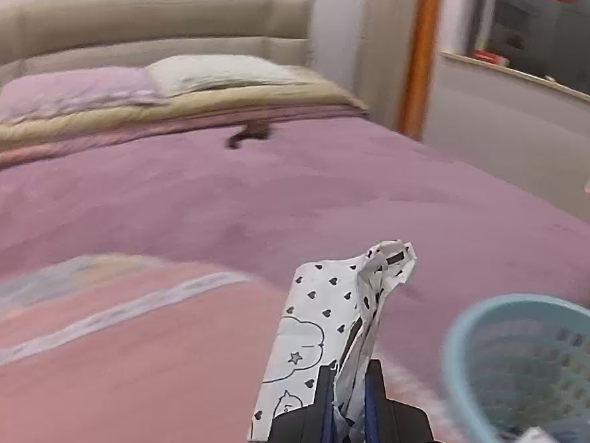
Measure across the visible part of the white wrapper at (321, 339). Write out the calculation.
Physical size: about 3.6 cm
Edges: (278, 327), (371, 354)
Size in the image = sqrt((371 - 278)^2 + (354 - 327)^2) = 97 px
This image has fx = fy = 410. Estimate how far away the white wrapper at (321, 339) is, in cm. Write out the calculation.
Distance from the camera = focal length * physical size / size in the image = 410 * 3.6 / 97 = 15.2 cm
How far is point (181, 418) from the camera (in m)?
0.223
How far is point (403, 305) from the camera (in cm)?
67.7
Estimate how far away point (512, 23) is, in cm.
180.7
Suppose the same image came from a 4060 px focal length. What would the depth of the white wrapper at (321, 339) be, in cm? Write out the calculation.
Distance from the camera = focal length * physical size / size in the image = 4060 * 3.6 / 97 = 150.7 cm
